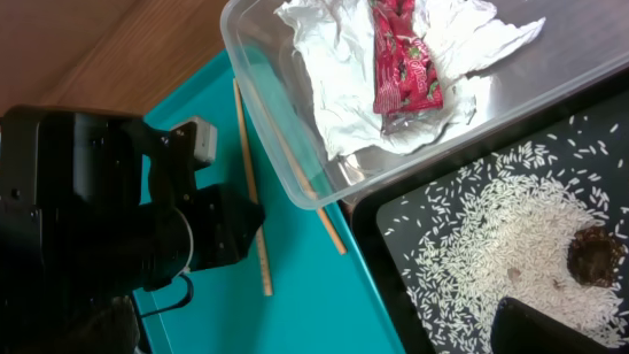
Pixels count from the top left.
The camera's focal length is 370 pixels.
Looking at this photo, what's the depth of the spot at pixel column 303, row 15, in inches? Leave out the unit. 12.9
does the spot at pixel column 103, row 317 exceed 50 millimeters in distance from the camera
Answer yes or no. yes
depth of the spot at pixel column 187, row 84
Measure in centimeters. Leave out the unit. 43.5
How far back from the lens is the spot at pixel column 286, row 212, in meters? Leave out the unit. 0.390
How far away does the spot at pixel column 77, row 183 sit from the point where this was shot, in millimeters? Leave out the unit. 206
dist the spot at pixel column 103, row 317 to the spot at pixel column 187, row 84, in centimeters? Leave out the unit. 39.4
